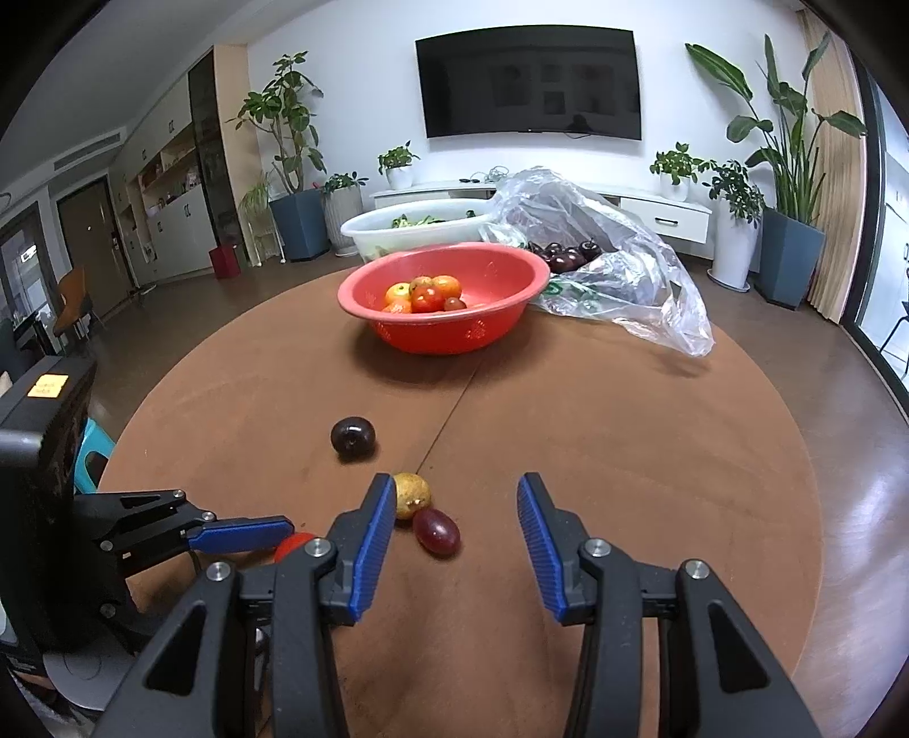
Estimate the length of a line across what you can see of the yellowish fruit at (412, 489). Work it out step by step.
Physical size ≈ 2.1 cm
Endpoints: (411, 473), (415, 514)
Size in the image = √((415 − 411)² + (514 − 473)²) = 41 px
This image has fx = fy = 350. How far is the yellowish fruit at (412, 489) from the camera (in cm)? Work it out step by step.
Distance = focal length × physical size / size in the image = 350 × 2.1 / 41 = 17.9 cm
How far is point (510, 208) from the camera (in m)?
0.37
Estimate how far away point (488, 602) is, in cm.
14.0
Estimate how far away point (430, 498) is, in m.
0.18
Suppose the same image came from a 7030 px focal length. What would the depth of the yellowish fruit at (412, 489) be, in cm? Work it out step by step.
Distance = focal length × physical size / size in the image = 7030 × 2.1 / 41 = 360.1 cm
